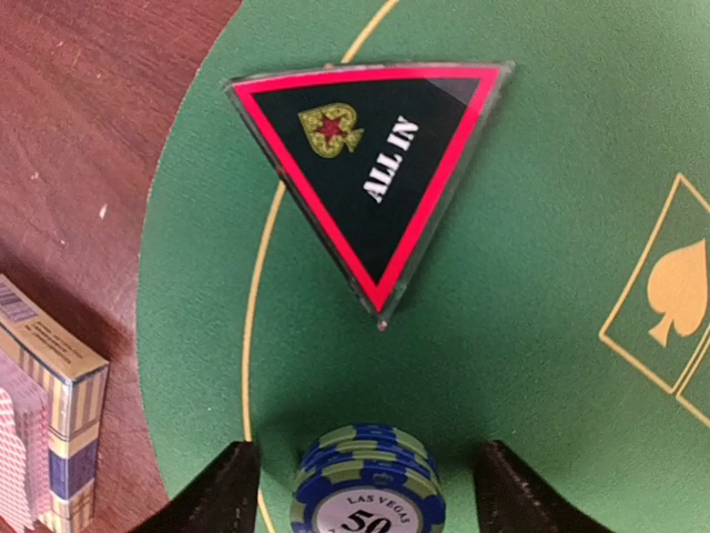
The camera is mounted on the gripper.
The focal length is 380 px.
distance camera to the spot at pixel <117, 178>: 0.093 m.
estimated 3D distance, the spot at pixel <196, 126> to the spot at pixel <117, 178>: 0.031 m.
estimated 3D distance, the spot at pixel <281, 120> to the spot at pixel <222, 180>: 0.024 m.
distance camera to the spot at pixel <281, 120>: 0.077 m.
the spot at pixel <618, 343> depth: 0.087 m.
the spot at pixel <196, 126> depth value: 0.088 m.
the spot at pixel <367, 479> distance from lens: 0.077 m.
